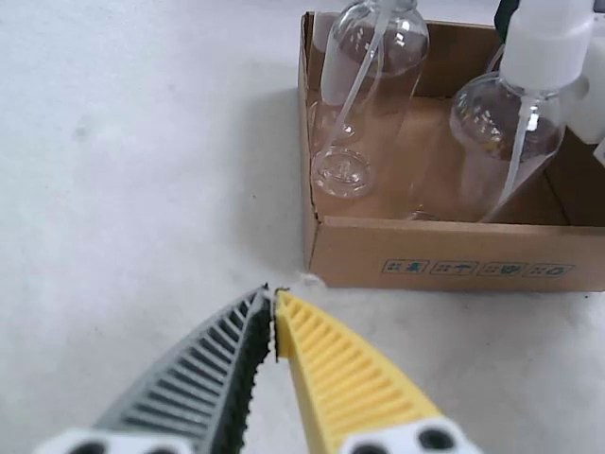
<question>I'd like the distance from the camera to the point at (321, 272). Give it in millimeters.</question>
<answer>264 millimeters</answer>
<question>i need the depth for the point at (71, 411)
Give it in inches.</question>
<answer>9 inches</answer>
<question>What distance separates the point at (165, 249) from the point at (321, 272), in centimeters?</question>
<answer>10 centimeters</answer>
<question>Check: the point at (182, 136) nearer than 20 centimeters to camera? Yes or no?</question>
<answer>no</answer>
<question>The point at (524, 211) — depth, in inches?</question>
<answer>13 inches</answer>
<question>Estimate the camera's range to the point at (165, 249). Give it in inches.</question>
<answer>11 inches</answer>
